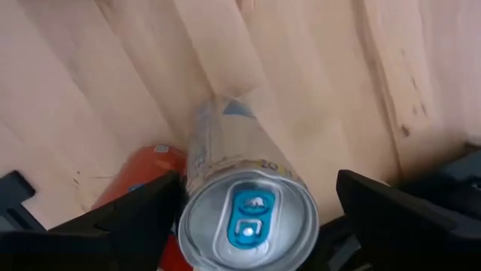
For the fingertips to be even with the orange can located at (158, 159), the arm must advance 7.1 cm.
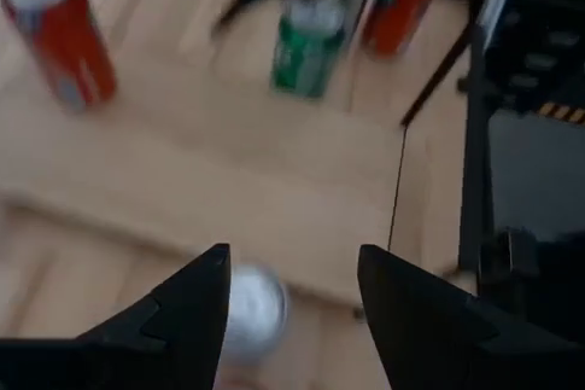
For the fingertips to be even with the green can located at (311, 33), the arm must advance 28.5 cm.
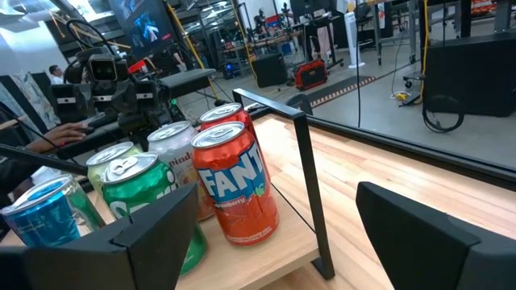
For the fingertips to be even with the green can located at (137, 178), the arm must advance 10.2 cm.
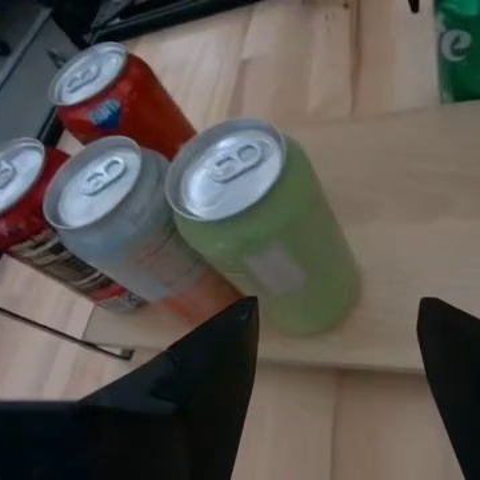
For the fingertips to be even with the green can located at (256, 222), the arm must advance 6.3 cm.
